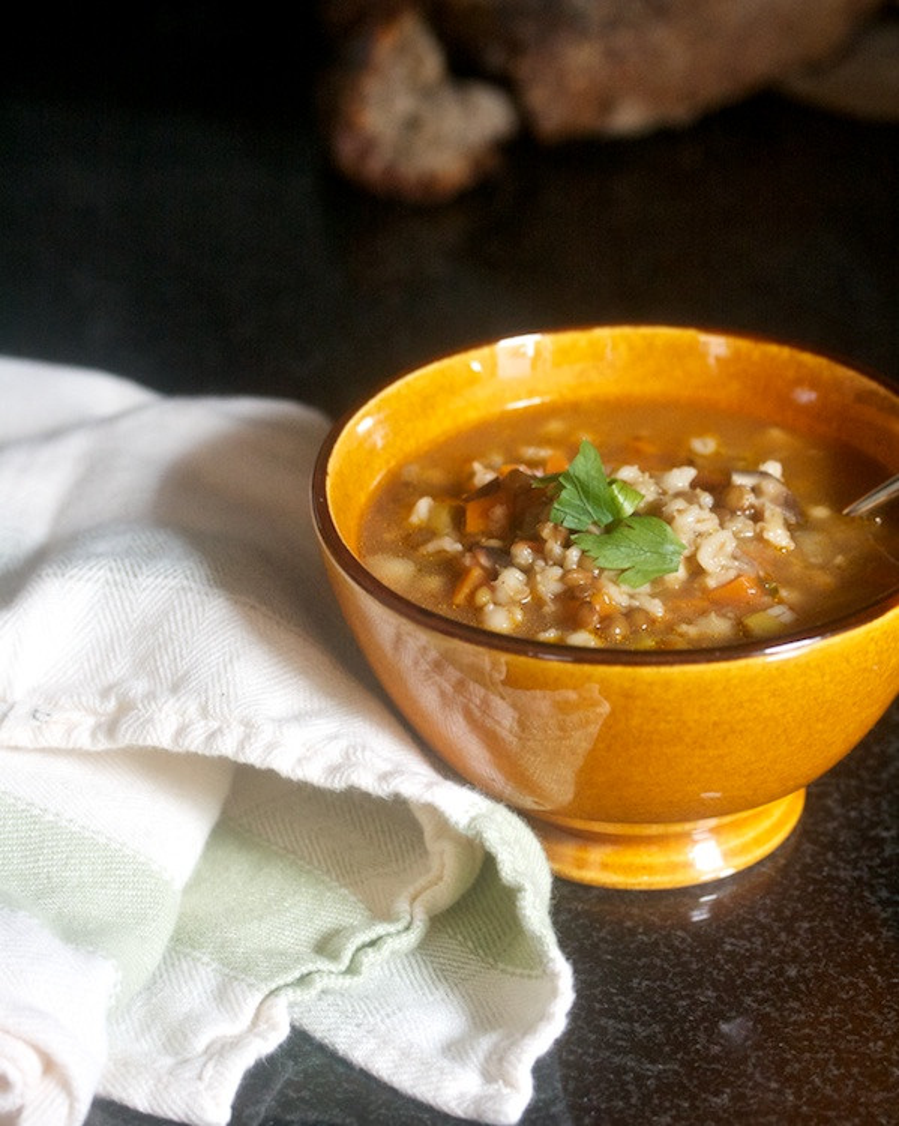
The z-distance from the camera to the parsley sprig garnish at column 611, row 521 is 23.6 inches.
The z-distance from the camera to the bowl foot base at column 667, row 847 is 23.8 inches.
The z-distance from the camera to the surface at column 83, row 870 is 22.7 inches.
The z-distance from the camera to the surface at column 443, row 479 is 26.2 inches.
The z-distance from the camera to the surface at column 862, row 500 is 24.8 inches.
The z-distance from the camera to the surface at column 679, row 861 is 23.8 inches.
